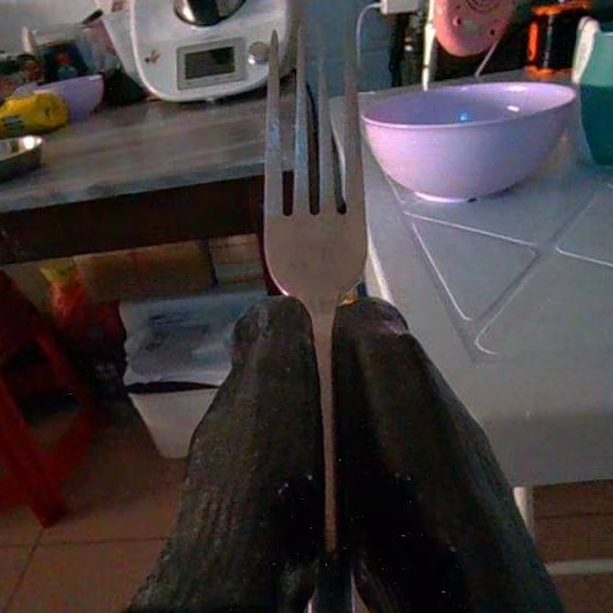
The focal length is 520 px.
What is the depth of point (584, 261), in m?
0.28
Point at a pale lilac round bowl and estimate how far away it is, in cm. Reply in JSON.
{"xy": [469, 134], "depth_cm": 30.8}
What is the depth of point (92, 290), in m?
1.20
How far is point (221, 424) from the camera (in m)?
0.07
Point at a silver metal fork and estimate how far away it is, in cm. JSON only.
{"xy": [317, 256], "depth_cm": 11.0}
